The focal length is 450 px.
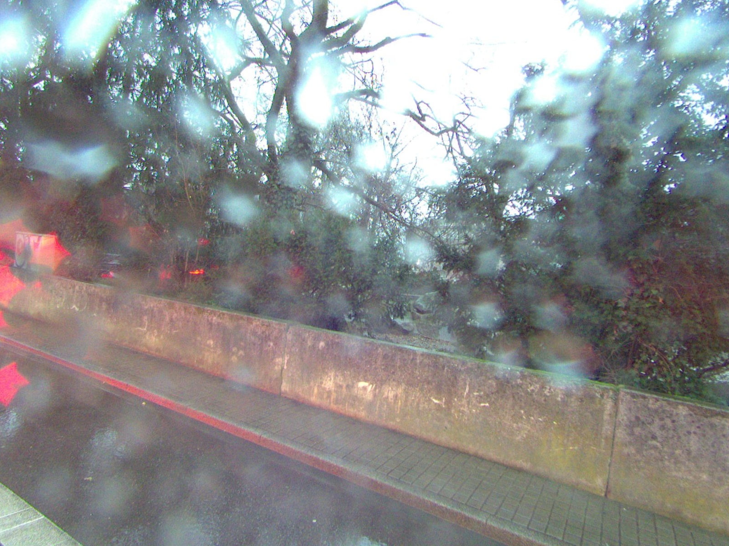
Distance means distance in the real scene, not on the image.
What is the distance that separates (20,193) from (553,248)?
1441 cm

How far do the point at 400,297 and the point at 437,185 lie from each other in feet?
5.33

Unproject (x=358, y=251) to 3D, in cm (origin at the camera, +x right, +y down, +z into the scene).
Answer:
(-7, -28, 607)

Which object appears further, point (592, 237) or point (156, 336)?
point (156, 336)

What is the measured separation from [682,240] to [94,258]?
10.3 m

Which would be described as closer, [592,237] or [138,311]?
[592,237]

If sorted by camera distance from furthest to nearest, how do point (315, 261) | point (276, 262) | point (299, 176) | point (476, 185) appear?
point (299, 176)
point (276, 262)
point (315, 261)
point (476, 185)

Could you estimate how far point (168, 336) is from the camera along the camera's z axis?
604 cm

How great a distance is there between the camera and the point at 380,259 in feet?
20.4

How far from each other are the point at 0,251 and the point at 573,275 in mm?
14765

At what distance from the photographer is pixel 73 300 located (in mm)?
7360

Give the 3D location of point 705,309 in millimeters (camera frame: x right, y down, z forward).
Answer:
(4195, 437, 5606)

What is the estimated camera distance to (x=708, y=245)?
16.0ft

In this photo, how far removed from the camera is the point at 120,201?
10304 millimetres

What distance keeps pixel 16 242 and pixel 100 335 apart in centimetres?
594

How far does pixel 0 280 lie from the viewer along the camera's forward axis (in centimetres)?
875

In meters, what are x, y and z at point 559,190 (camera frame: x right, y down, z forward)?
(2.32, -0.94, 5.44)

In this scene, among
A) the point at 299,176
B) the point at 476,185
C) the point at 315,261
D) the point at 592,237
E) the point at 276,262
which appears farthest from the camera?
the point at 299,176

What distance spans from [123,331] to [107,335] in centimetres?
40

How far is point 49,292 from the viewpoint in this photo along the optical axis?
7757mm

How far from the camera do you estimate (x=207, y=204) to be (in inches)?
336

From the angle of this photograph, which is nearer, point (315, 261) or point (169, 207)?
point (315, 261)

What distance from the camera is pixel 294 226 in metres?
6.40
